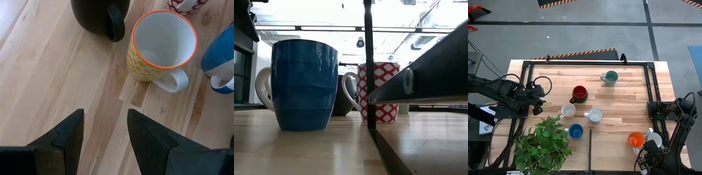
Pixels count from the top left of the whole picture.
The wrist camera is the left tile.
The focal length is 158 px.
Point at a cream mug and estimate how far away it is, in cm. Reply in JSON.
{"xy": [163, 46], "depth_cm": 26.9}
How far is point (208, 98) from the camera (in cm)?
28.8
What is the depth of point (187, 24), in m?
0.208
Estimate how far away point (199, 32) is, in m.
0.316
